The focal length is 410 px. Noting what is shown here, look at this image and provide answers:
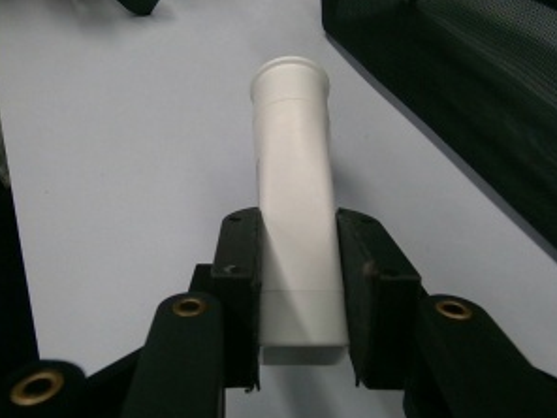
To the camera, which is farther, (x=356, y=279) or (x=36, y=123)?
(x=36, y=123)

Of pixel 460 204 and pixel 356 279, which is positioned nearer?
pixel 356 279

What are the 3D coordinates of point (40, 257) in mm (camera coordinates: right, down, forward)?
(-90, 18, 149)

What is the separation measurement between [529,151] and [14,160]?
220 millimetres

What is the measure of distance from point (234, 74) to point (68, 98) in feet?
0.283

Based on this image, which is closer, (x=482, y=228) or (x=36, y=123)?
(x=482, y=228)

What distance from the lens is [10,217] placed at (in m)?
0.273

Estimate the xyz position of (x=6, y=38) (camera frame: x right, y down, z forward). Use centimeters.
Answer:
(-16.9, -10.6, 24.4)

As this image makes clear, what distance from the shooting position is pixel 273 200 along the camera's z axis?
0.100m

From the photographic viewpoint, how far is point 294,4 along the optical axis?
24.2cm

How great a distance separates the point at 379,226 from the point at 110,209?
4.51 inches

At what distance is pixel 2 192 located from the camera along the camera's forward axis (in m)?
0.291

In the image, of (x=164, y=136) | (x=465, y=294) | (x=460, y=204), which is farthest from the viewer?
(x=164, y=136)

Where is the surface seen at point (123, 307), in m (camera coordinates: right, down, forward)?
(-0.053, 0.034, 0.136)

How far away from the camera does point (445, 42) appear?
20.9 centimetres

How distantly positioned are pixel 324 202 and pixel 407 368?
4.2cm

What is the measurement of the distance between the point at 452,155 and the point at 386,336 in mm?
118

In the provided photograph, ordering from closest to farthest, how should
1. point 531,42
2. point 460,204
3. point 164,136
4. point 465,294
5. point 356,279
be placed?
point 356,279 → point 465,294 → point 460,204 → point 164,136 → point 531,42

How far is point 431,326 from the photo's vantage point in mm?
64

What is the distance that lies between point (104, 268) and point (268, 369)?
0.070 metres

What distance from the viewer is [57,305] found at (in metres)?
0.138

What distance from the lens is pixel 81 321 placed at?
13.4cm

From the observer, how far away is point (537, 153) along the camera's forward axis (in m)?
0.164
